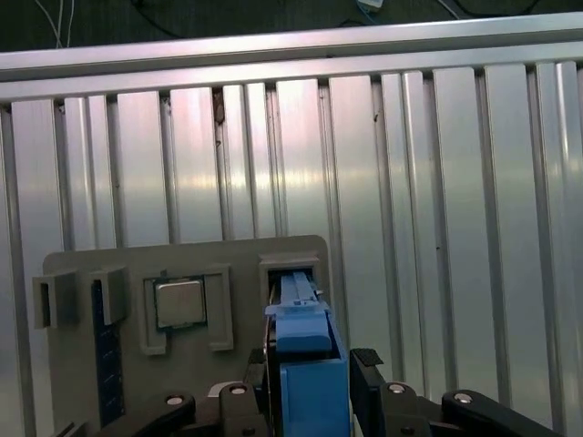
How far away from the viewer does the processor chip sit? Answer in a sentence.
The processor chip appears at a camera distance of 251 mm.

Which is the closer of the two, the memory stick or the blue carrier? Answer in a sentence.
Of the blue carrier and the memory stick, the one nearer the lens is the blue carrier.

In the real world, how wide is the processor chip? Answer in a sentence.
A gripper closing on the processor chip needs an opening of about 32 mm.

